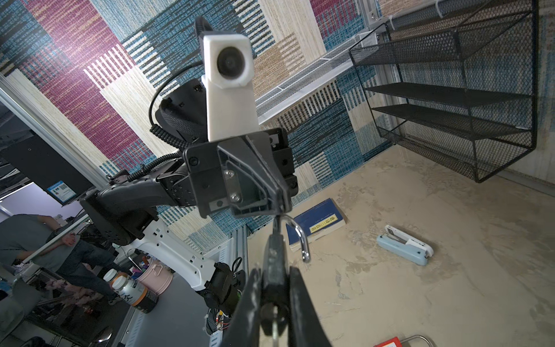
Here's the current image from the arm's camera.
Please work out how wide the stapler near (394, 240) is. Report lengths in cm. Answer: roughly 4.8 cm
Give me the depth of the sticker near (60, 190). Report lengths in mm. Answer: I'd say 732 mm.
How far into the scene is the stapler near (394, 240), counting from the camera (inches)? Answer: About 17.7 in.
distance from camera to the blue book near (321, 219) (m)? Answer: 0.638 m.
